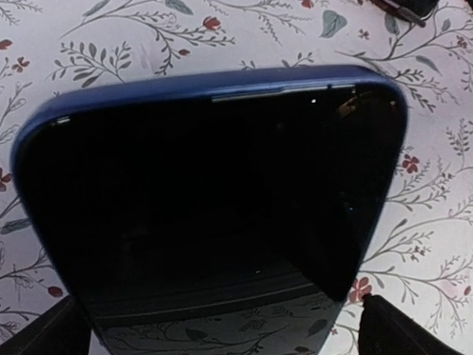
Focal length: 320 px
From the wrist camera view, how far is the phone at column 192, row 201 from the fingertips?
5.7 cm
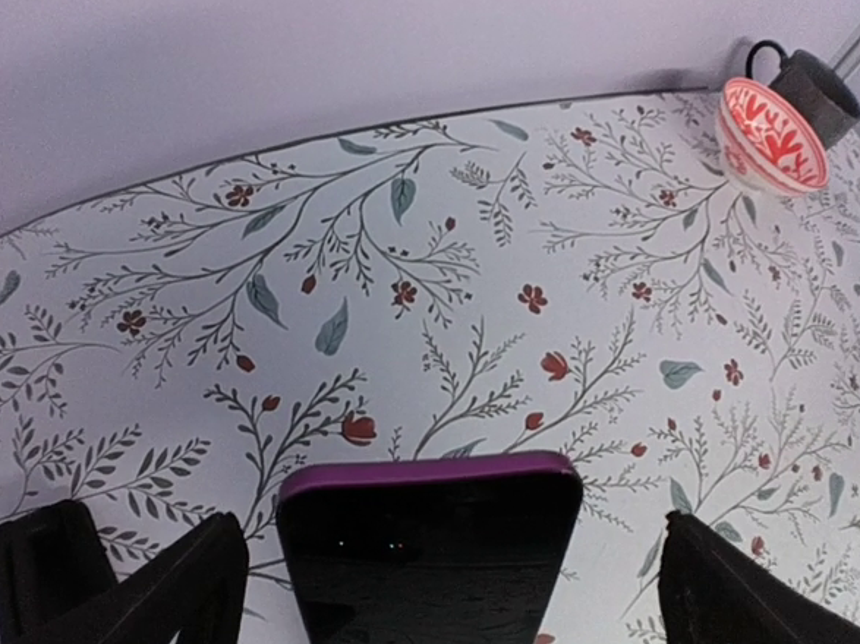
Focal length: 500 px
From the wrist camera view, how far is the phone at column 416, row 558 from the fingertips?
1.8 cm
